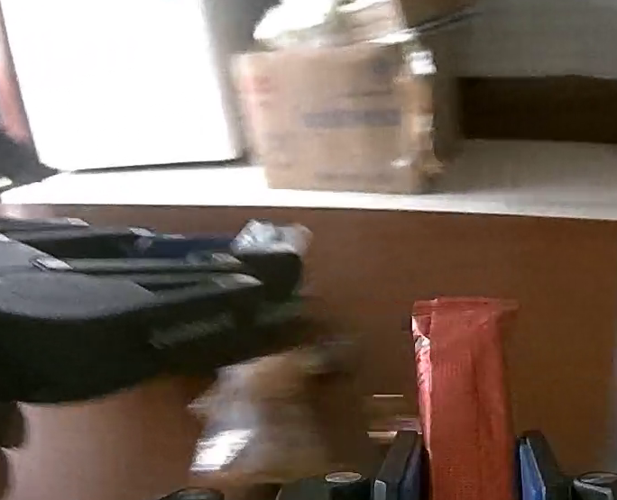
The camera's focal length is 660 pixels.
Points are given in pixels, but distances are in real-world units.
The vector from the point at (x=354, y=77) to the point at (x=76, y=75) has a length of 4 ft.
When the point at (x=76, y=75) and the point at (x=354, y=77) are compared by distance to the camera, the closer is the point at (x=354, y=77).
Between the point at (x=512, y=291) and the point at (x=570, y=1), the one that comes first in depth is the point at (x=512, y=291).
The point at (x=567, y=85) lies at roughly 6 ft from the camera.
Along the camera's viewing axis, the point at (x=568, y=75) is 5 ft out.
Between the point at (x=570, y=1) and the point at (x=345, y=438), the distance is 5 ft.
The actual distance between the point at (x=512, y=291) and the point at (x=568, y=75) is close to 5 ft.
